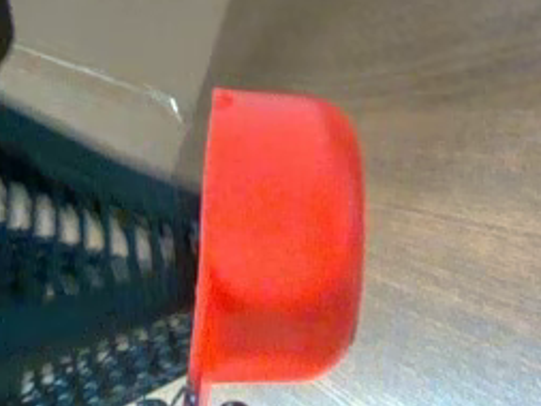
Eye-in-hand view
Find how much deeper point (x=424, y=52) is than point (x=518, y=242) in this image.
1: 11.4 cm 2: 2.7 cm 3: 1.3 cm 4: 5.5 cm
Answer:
1
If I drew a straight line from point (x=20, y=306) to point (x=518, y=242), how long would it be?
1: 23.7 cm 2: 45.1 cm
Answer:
1
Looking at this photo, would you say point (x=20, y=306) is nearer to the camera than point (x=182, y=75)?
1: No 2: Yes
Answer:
2
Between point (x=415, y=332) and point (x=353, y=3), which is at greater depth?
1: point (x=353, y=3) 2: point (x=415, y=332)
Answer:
1
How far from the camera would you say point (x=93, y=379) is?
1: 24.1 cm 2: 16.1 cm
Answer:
2
